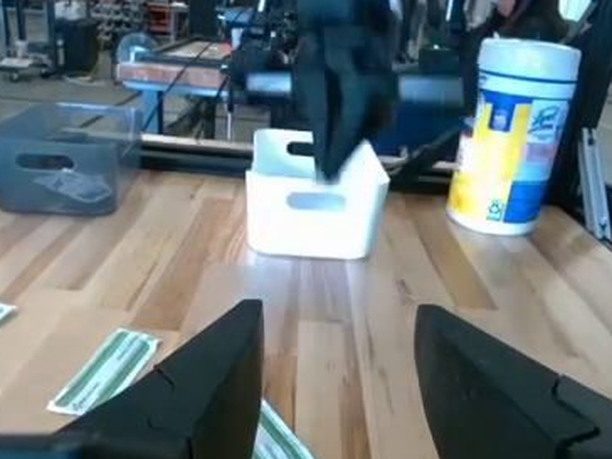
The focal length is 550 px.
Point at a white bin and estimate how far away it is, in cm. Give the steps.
Pixel: (315, 217)
Edges: (248, 189), (383, 201)
Span in the image = √((383 − 248)² + (201 − 189)²) = 136 px
Real span ≈ 12.9 cm
Distance from the camera = focal length × real span ÷ span in the image = 550 × 12.9 ÷ 136 = 52.2 cm
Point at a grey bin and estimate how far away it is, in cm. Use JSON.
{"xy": [64, 147], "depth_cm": 53.9}
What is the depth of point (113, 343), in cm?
38.8
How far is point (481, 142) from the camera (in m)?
0.620
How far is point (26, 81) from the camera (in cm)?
456.8
